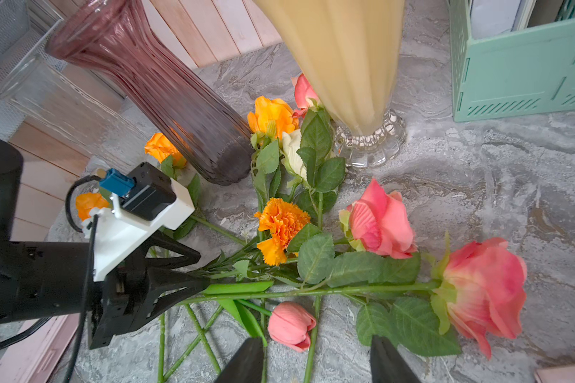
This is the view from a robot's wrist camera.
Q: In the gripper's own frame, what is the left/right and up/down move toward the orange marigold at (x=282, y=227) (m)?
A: 0.038 m left, 0.033 m down.
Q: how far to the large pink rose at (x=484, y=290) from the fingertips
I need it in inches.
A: Approximately 4.7 in.
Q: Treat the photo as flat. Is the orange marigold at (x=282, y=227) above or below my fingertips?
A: Above.
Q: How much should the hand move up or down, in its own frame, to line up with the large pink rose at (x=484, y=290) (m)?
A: 0.023 m down.
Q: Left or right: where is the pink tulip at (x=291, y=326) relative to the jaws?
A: Left.
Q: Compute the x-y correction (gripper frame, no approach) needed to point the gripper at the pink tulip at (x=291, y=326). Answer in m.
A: 0.027 m left, 0.106 m down.
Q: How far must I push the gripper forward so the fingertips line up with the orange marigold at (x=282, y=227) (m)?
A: Approximately 0.148 m.
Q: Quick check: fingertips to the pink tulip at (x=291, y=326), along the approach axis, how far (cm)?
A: Approximately 9.7 cm.
